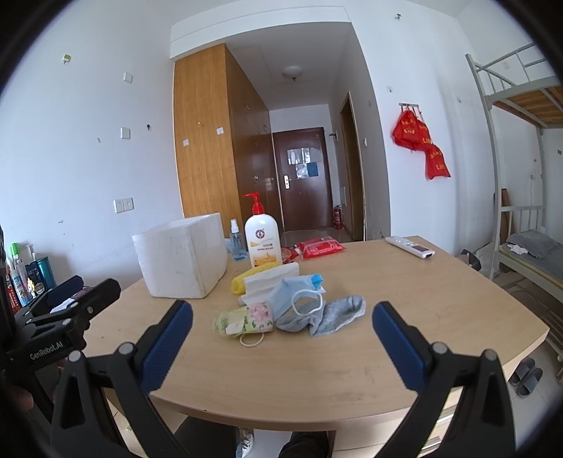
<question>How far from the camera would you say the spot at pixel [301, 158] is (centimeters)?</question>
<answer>Around 400.2 centimeters</answer>
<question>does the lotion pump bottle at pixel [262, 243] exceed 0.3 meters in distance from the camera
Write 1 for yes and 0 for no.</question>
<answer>1</answer>
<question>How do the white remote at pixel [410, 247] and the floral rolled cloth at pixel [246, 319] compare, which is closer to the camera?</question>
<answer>The floral rolled cloth</answer>
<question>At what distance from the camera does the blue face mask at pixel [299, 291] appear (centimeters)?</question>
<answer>Around 36.3 centimeters</answer>
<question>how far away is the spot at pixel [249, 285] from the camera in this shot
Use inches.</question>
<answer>Around 15.1 inches</answer>
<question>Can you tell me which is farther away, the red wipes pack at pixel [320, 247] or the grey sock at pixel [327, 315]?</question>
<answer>The red wipes pack</answer>
